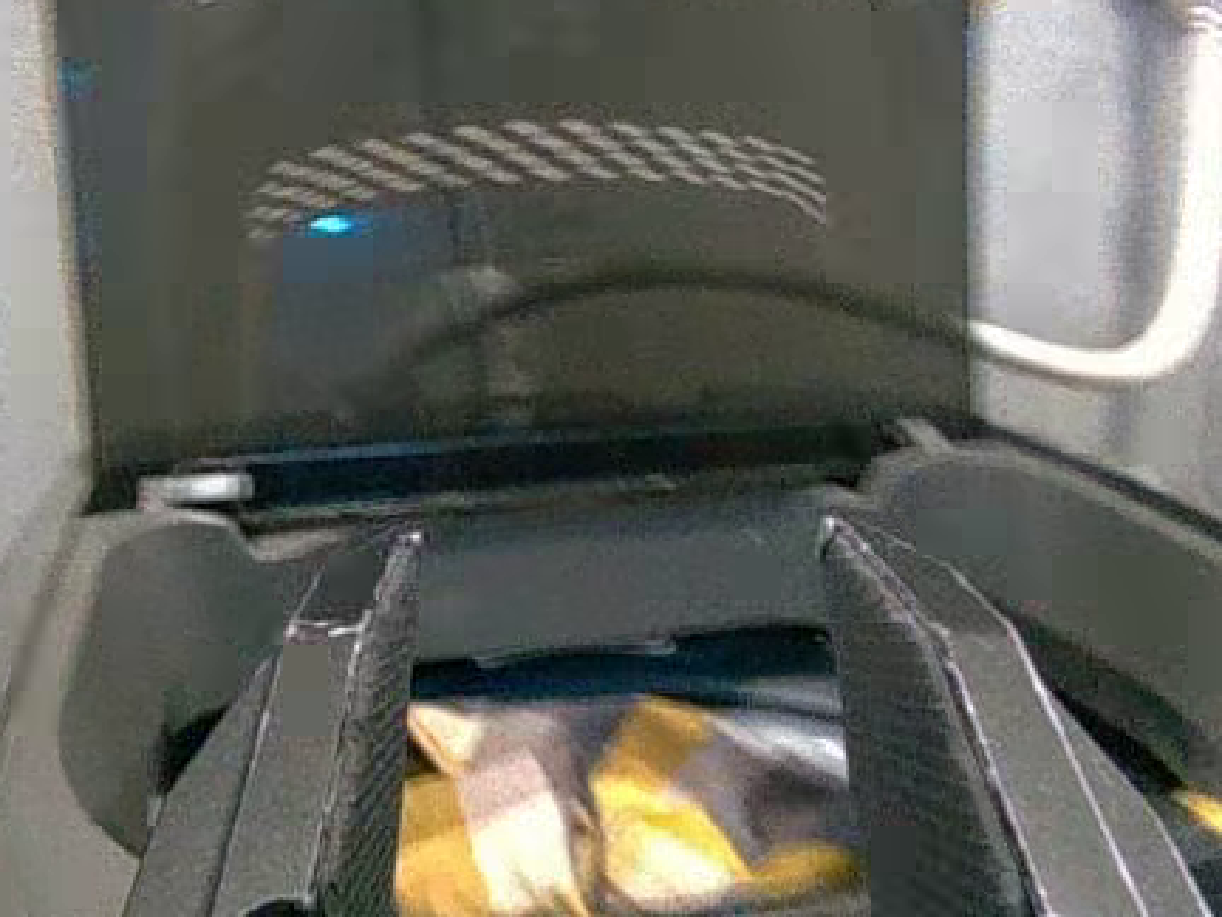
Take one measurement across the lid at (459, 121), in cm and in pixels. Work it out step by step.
Real span ≈ 40.8 cm
Opposite edges: (70, 148), (965, 86)
Span in the image = √((965 - 70)² + (148 - 86)²) = 897 px
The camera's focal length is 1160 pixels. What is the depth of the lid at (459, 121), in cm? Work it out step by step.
Distance from the camera = focal length × real span / span in the image = 1160 × 40.8 / 897 = 52.8 cm
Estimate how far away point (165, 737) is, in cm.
43.0
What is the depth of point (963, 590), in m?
0.090
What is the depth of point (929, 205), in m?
0.557
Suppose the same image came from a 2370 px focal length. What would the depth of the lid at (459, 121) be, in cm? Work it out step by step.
Distance from the camera = focal length × real span / span in the image = 2370 × 40.8 / 897 = 107.8 cm
